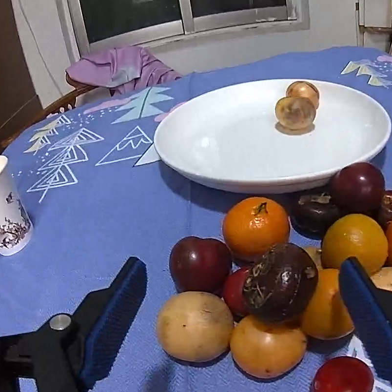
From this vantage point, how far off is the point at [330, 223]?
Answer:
7.8 inches
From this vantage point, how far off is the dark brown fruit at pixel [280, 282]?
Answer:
4.9 inches
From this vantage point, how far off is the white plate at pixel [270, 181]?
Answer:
8.3 inches
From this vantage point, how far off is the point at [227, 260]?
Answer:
7.2 inches
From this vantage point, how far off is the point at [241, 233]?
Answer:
7.6 inches
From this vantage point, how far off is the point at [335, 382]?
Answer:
4.2 inches
